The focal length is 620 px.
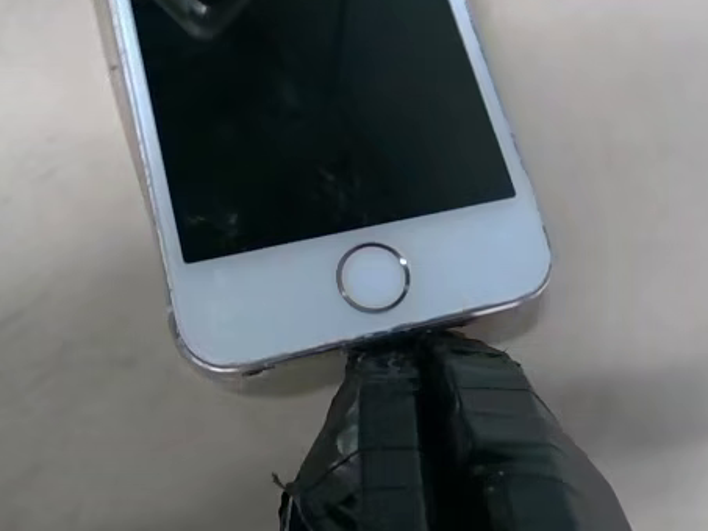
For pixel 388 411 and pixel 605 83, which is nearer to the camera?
pixel 388 411

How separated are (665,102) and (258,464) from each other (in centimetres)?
10.2

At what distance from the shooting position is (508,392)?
0.234 feet

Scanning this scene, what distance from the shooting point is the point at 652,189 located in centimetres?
11.5

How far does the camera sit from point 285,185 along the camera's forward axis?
0.306ft

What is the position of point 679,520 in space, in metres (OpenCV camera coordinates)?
(0.054, 0.042, 0.099)

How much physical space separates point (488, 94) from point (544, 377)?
0.05 meters

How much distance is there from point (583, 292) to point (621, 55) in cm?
5.0

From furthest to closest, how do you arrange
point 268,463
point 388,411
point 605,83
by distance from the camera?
point 605,83 → point 268,463 → point 388,411

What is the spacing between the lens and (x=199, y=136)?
9.3cm

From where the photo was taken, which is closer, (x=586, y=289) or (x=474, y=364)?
(x=474, y=364)

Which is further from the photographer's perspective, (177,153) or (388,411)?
(177,153)

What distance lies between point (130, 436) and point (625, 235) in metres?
0.09

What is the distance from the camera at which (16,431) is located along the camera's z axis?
89mm

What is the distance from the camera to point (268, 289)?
3.52 inches

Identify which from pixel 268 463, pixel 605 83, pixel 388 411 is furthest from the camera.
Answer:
pixel 605 83

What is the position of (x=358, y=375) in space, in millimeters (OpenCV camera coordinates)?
(1, 14, 79)

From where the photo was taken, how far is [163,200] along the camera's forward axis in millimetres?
90

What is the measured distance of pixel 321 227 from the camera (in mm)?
92

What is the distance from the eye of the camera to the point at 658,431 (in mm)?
102

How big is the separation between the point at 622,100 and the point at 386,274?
0.208 ft

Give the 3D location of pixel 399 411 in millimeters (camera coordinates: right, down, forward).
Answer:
(5, 17, 69)

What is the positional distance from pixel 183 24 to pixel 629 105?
83 mm
